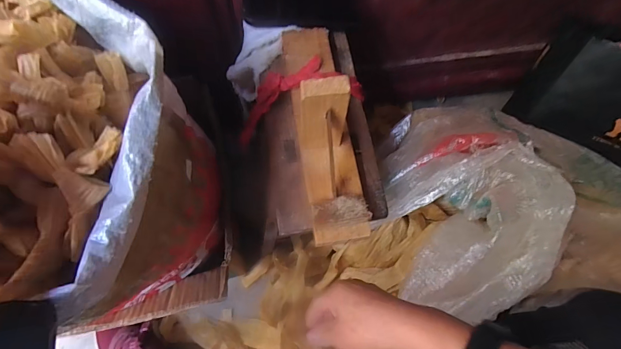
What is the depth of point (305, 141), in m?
0.298
